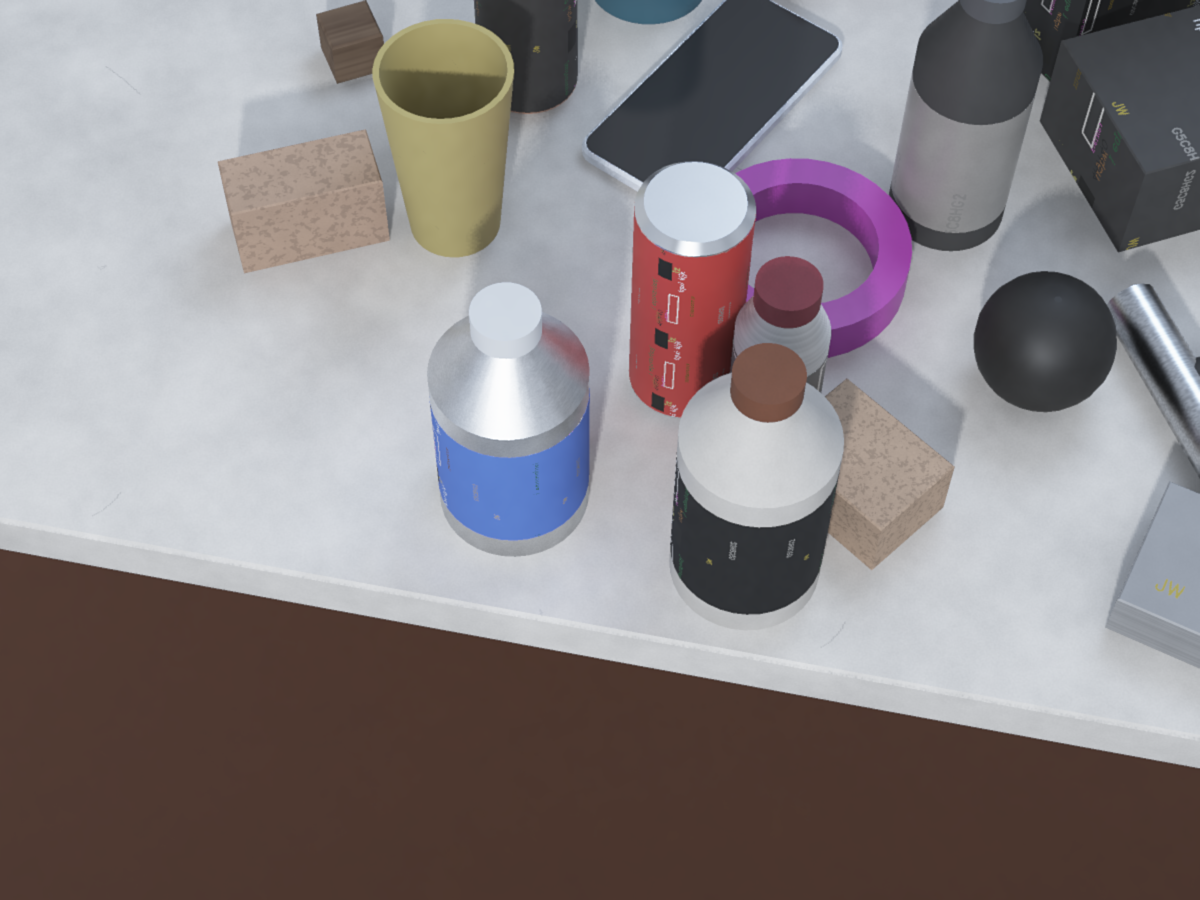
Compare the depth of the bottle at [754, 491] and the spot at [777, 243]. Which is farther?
the spot at [777, 243]

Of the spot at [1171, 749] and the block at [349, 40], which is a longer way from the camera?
the block at [349, 40]

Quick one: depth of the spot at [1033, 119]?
1114 mm

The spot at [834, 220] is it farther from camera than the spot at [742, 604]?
yes

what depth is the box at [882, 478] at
948 mm

